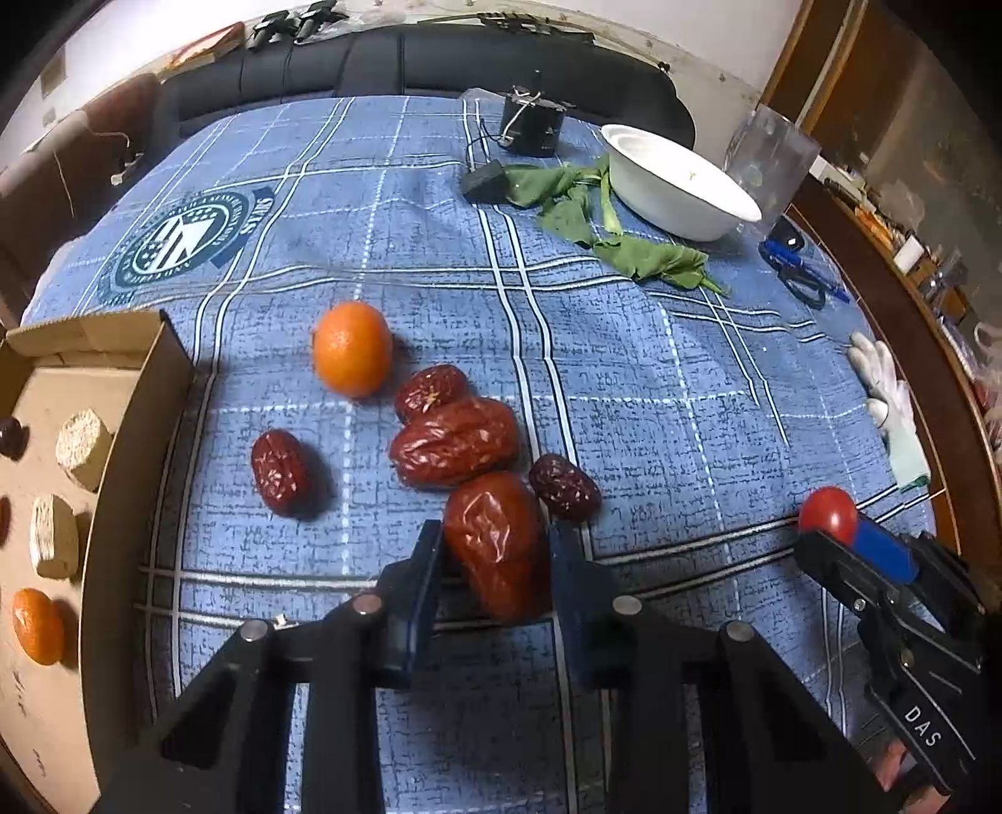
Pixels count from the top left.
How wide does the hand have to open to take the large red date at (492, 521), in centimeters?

2.5 cm

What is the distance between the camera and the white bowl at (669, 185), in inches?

7.8 in

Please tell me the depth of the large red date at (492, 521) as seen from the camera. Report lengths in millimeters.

103 mm

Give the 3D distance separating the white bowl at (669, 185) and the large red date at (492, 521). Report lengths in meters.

0.241 m

